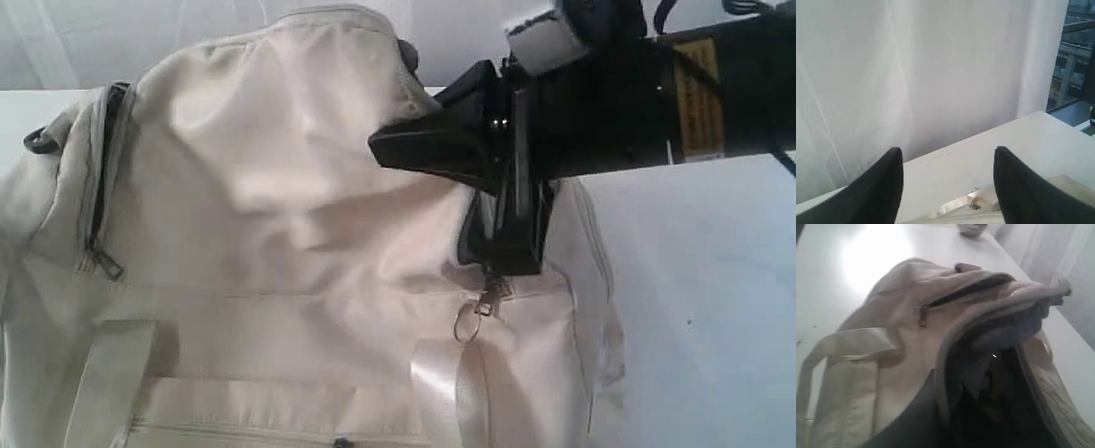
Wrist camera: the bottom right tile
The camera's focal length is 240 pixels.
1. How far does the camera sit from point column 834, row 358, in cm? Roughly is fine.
I'd say 35 centimeters.
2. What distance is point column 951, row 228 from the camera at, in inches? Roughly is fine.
43 inches from the camera.
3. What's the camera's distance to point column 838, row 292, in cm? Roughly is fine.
58 centimeters, roughly.
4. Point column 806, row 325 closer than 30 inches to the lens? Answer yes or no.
Yes.
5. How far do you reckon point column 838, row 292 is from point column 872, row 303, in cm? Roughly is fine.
roughly 27 centimeters
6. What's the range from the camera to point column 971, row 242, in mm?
Around 1014 millimeters.
